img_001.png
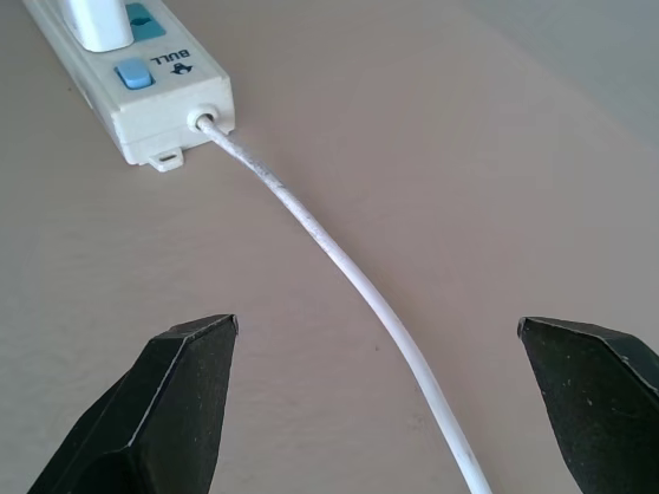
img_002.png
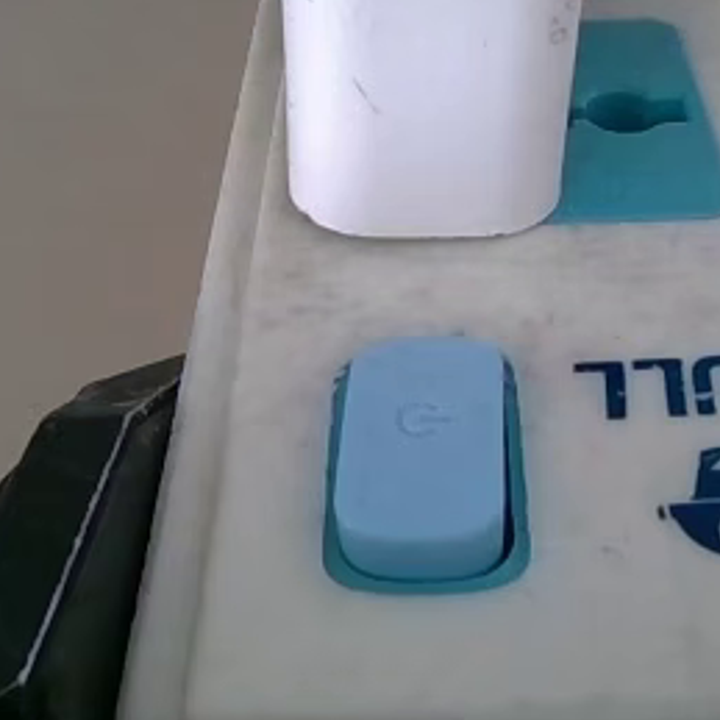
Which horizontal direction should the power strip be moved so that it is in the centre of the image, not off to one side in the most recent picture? left
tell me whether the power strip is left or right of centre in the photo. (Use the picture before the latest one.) left
